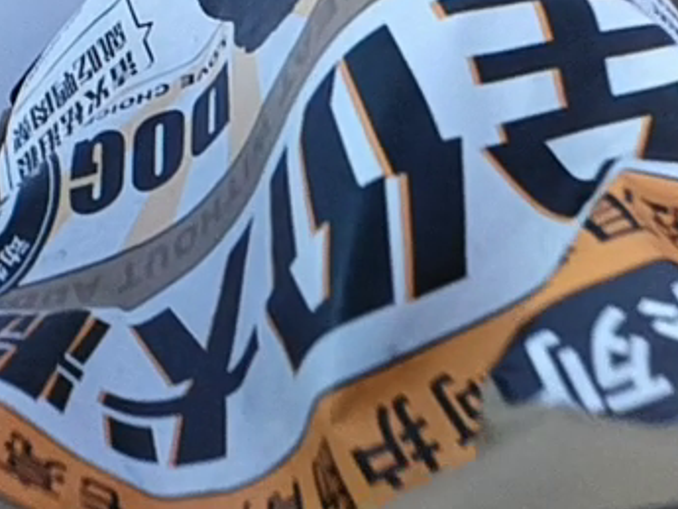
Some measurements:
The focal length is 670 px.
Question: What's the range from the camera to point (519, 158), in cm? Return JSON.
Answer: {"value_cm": 8.7}

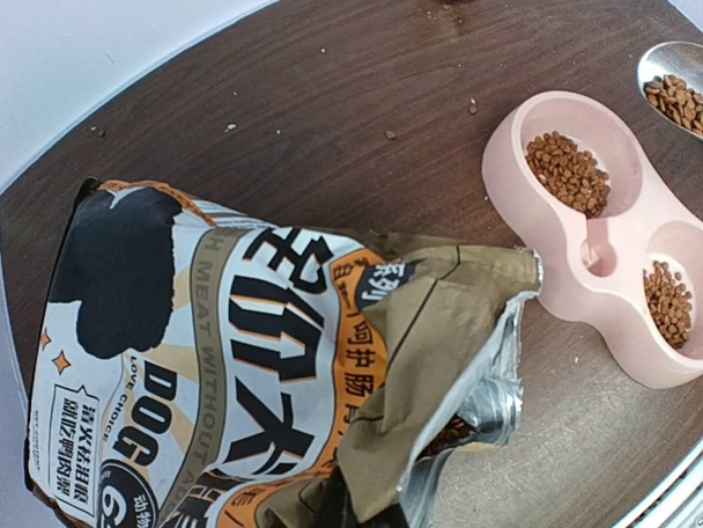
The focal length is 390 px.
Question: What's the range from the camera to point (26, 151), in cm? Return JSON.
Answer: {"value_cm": 41.4}

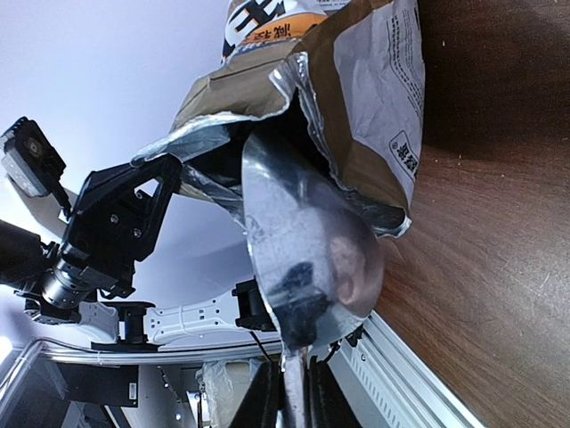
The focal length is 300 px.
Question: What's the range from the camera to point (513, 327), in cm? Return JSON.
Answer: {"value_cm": 15.5}

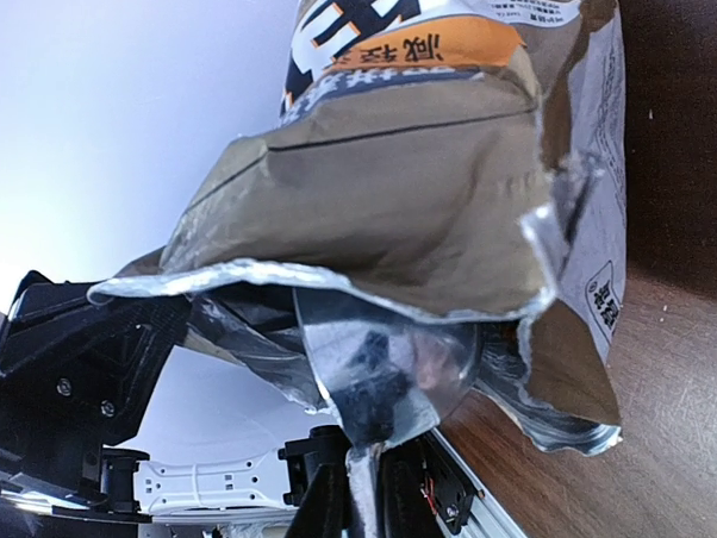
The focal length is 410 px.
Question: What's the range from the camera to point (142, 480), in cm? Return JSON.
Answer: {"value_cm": 36.3}

